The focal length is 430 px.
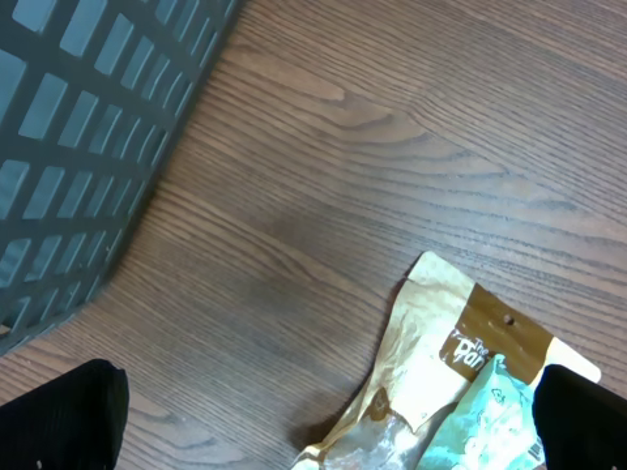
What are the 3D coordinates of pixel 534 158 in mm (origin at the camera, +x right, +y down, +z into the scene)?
(161, -56, 303)

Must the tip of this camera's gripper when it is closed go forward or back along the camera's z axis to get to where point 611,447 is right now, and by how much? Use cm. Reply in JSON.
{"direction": "back", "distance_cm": 2.6}

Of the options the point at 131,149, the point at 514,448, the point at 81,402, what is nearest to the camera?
the point at 81,402

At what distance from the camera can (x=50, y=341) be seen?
1.147ft

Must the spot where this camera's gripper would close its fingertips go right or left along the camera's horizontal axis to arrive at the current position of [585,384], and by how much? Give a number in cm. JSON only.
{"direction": "right", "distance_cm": 5.1}

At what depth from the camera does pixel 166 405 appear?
1.113 ft

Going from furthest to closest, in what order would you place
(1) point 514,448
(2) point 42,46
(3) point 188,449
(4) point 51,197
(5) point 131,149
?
1. (3) point 188,449
2. (1) point 514,448
3. (5) point 131,149
4. (4) point 51,197
5. (2) point 42,46

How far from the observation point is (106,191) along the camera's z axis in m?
0.252

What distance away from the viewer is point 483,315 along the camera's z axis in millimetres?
304

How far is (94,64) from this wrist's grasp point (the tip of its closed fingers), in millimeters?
174

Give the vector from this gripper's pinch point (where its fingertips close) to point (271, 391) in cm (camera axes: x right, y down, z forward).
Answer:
(-3.4, 8.7, 23.4)

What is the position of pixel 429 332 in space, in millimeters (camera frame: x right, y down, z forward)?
(85, 72, 309)

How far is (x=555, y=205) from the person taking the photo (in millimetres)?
302

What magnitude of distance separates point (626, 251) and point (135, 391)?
1.275 feet

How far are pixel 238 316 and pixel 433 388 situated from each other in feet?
0.503

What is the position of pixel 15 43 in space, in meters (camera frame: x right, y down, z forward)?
(-0.099, -0.064, 0.143)

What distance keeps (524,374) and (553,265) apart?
0.081m

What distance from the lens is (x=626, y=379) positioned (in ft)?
0.981

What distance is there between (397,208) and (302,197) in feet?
0.236

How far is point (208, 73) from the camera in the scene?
32.2 centimetres

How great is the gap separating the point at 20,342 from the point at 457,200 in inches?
11.53

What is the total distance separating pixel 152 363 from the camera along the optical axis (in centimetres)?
34.0

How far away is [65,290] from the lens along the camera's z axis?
0.862 feet

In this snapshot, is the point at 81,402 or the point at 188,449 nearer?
the point at 81,402

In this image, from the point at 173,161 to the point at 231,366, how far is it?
166 millimetres

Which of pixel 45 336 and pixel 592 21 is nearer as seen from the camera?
pixel 592 21

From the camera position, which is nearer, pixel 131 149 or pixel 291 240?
pixel 131 149
